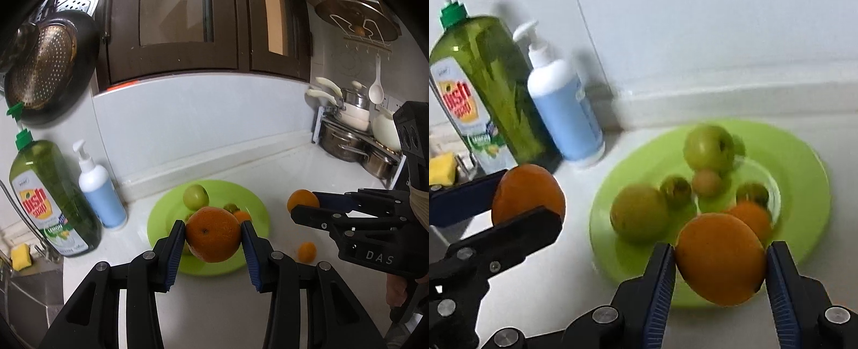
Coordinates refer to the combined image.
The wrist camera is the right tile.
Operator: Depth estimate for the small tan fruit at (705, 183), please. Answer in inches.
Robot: 11.7 in.
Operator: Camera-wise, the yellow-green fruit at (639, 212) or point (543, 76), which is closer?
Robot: The yellow-green fruit at (639, 212).
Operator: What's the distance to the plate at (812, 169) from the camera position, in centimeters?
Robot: 27.3 cm.
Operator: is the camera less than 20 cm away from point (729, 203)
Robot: No.
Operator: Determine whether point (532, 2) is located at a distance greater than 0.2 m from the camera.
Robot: Yes.
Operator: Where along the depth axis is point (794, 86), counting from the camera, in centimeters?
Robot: 34.4 cm.
